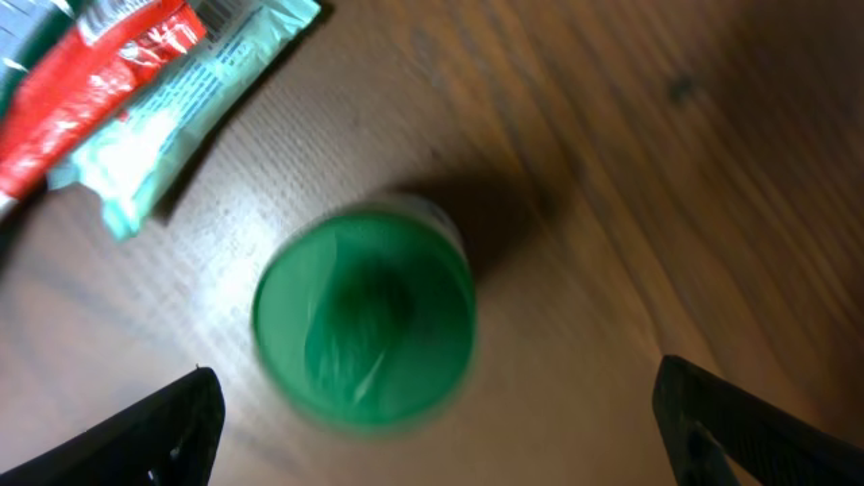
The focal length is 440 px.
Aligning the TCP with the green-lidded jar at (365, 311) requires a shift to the left.
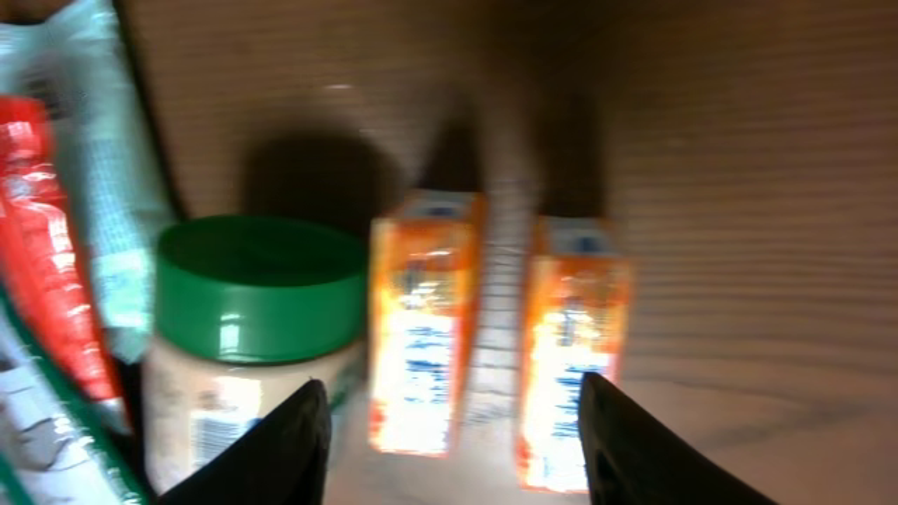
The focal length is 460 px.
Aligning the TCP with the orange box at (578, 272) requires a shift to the right.
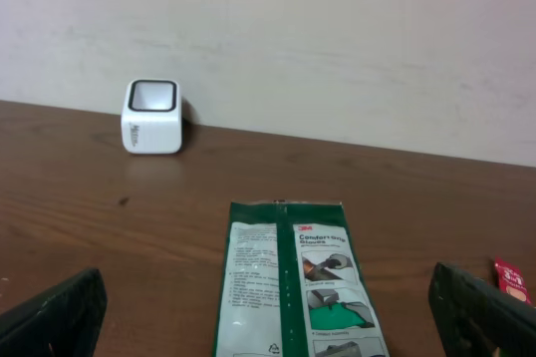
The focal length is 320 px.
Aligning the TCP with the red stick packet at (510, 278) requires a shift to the right.
